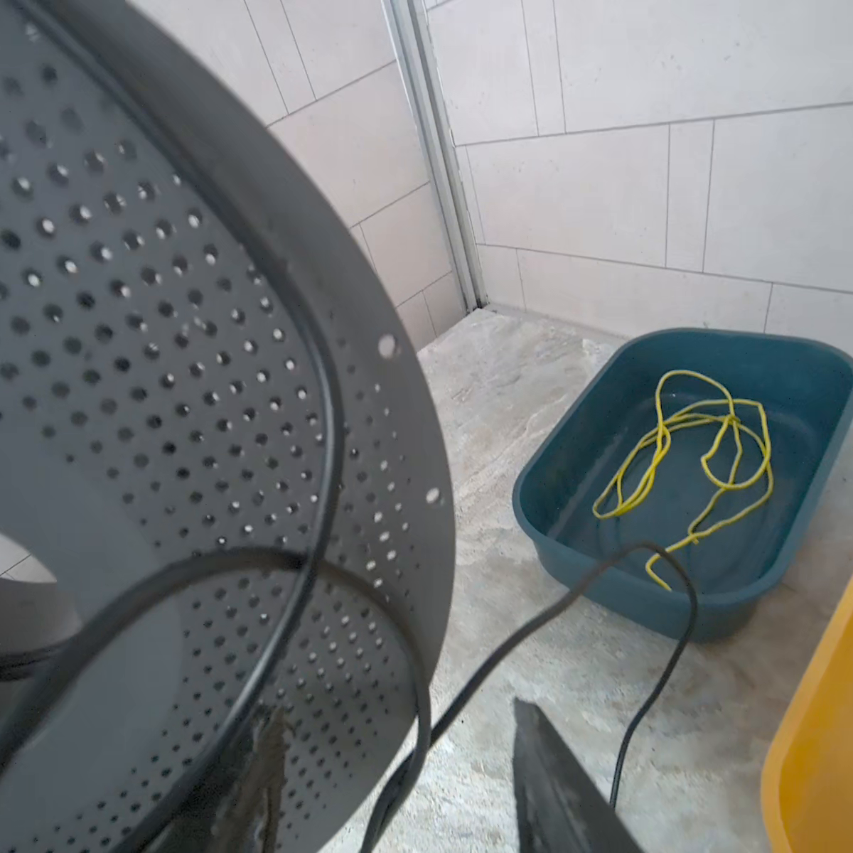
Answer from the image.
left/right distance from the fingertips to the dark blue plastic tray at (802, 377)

31.3 cm right

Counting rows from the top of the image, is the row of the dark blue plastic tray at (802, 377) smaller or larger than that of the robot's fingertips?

smaller

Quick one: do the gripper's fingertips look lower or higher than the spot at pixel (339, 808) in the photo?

higher

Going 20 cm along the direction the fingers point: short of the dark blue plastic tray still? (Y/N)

Y

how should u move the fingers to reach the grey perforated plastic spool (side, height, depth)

4.9 cm left, then 7.2 cm up, then 0.2 cm forward

